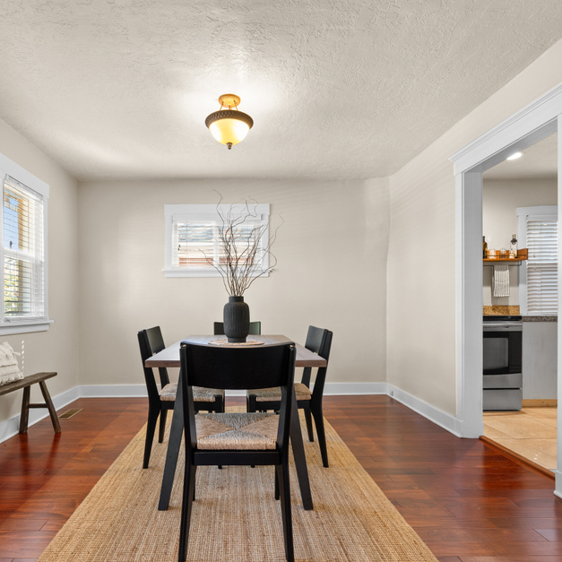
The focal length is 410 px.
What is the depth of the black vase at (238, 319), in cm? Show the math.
Edges: (236, 296), (236, 342)
True size ≈ 30.4 cm
Apparent size = 342 − 296 = 46 px
Depth = focal length × true size / apparent size = 410 × 30.4 / 46 = 271.0 cm
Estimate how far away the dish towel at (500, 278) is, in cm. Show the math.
Edges: (500, 264), (501, 297)
True size ≈ 38.6 cm
Apparent size = √((501 − 500)² + (297 − 264)²) = 33 px
Depth = focal length × true size / apparent size = 410 × 38.6 / 33 = 479.6 cm
